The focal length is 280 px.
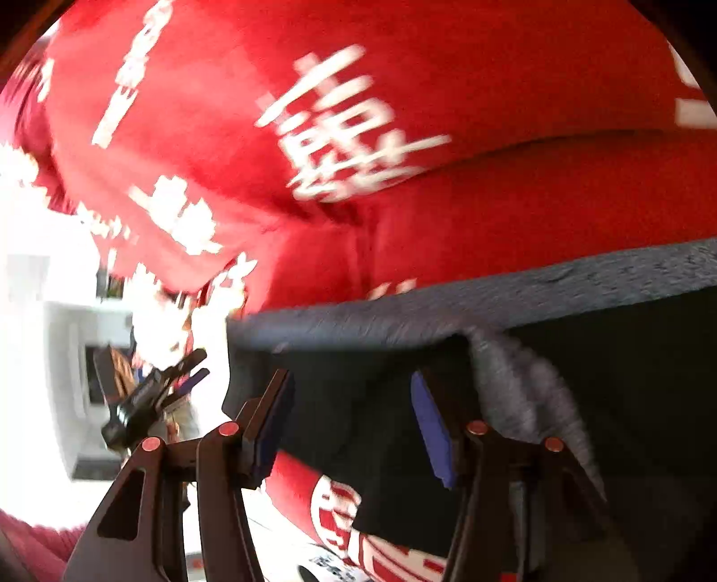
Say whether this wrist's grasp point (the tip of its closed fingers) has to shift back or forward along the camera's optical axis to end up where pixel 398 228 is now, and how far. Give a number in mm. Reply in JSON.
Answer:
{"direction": "forward", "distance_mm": 103}

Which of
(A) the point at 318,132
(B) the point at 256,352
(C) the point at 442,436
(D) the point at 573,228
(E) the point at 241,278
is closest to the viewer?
(C) the point at 442,436

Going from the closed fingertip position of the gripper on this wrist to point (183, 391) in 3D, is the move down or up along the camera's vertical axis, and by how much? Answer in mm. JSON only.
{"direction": "down", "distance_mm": 68}

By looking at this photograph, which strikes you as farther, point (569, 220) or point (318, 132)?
point (318, 132)

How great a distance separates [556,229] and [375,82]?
143mm

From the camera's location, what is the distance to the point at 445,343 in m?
0.17

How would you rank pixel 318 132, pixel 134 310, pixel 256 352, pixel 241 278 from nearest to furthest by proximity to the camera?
pixel 318 132, pixel 256 352, pixel 241 278, pixel 134 310

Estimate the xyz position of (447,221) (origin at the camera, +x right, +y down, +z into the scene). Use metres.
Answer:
(0.071, -0.063, 0.196)

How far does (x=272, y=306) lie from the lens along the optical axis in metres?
0.37

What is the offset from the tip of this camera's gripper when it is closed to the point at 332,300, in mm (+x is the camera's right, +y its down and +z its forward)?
(-24, -41, 159)

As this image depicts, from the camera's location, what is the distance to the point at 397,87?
0.12m

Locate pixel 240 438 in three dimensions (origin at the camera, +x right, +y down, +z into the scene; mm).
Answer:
(-36, 42, 75)

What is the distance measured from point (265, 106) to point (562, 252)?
0.24 metres

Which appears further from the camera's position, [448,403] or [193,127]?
[193,127]

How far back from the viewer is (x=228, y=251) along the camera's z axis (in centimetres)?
46.3

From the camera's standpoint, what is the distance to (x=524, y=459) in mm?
62

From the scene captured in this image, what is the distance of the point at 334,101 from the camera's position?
0.15 metres

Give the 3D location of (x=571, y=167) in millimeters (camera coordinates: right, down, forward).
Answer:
(139, -88, 119)

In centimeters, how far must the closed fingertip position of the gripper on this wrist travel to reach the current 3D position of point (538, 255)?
13.3

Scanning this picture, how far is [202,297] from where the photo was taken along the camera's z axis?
0.69 metres

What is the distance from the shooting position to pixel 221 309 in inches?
20.58

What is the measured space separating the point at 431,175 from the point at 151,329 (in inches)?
46.08

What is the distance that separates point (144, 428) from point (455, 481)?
0.27m

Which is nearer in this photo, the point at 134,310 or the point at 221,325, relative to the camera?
the point at 221,325

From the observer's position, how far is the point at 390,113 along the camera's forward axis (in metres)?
0.14

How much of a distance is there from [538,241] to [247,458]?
18.6 centimetres

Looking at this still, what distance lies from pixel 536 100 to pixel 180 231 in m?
0.52
